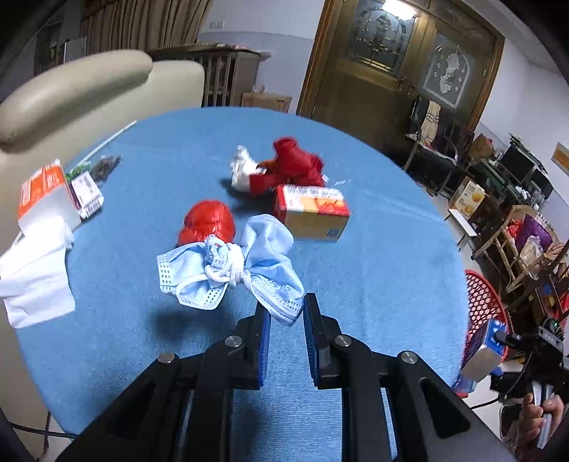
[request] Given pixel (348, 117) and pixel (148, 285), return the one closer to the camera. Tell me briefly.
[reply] Pixel (148, 285), by the look of it.
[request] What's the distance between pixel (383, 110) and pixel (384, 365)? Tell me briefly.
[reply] roughly 2794 mm
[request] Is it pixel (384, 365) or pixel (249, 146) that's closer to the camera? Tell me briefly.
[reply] Closer: pixel (384, 365)
